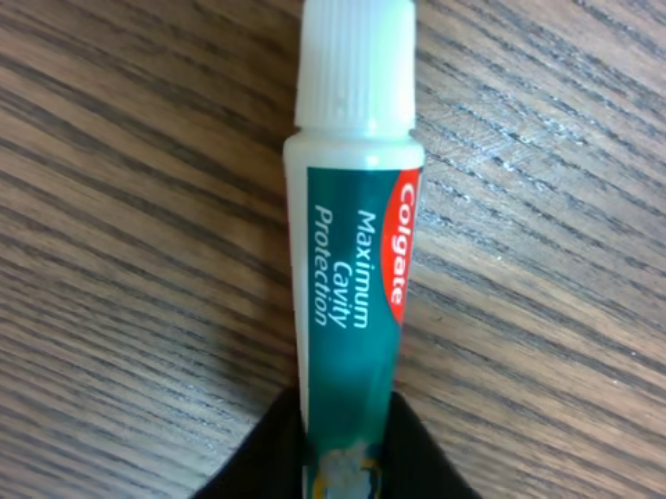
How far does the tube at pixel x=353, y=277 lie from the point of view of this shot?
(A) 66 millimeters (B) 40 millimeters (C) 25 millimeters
(A)
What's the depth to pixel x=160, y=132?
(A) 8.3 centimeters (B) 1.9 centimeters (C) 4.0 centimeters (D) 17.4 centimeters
(A)
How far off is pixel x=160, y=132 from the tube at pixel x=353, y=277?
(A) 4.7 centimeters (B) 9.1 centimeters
(A)
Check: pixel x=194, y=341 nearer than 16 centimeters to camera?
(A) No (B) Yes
(B)
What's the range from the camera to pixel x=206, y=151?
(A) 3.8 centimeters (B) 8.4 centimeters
(B)
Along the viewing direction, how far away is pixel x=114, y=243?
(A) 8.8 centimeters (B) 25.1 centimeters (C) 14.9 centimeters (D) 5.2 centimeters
(A)
